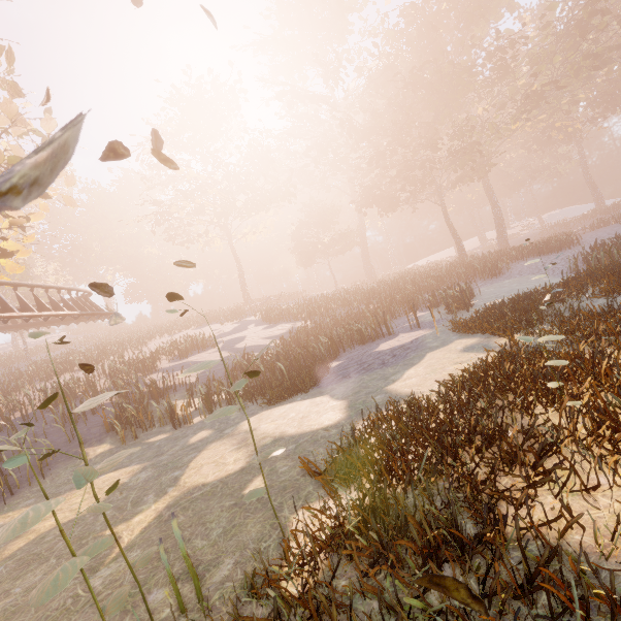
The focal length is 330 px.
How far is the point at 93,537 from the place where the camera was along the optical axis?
5758 millimetres

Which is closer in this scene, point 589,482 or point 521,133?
point 589,482

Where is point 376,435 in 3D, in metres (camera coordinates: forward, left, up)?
(5.39, -1.07, -2.07)

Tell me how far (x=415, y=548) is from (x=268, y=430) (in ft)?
18.8

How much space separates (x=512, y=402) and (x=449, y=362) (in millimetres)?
3514

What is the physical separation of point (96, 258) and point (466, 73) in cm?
6055

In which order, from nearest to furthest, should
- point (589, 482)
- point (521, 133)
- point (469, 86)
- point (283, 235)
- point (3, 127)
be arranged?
point (589, 482) → point (3, 127) → point (469, 86) → point (521, 133) → point (283, 235)

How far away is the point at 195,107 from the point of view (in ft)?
117

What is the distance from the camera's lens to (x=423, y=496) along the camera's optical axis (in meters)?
3.87

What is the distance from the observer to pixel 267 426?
8.57 m

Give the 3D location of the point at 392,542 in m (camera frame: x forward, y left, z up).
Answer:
(3.18, -0.80, -2.26)

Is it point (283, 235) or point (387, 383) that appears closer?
point (387, 383)

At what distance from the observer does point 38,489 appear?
31.5 feet

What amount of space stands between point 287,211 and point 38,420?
2463 inches

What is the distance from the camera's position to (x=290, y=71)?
4268cm

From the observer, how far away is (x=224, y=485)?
6.01m

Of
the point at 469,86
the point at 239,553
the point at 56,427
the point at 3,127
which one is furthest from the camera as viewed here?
the point at 469,86

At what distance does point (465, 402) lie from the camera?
5.49 meters

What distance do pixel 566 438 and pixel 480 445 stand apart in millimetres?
1005

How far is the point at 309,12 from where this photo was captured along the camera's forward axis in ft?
132

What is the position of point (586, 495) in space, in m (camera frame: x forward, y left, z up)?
(3.09, -2.60, -1.75)

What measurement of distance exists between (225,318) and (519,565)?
1362 inches
